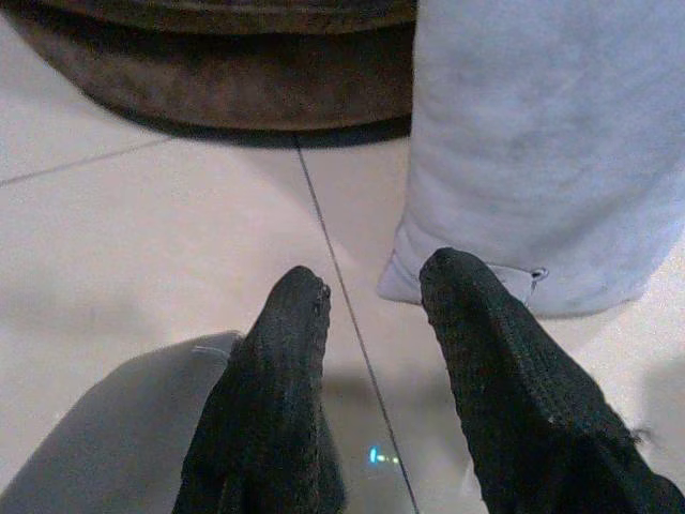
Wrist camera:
Give me the direct distance from the point at <521, 46> to the point at <344, 406>. (in centimetres) Number only.
34.9

Compute the depth of the point at <390, 488> in camera coordinates. (in centimetres) Number only.
41.7

Next, the distance between the point at <390, 488> and the point at <121, 322>. (in centimetres) Number only.
33.0

How far does the point at <341, 100> sit from the point at <280, 331>, in centimetres? Number only.
44.8

the point at <121, 322> vs the point at <280, 331>, which is further away
point at <121, 322>

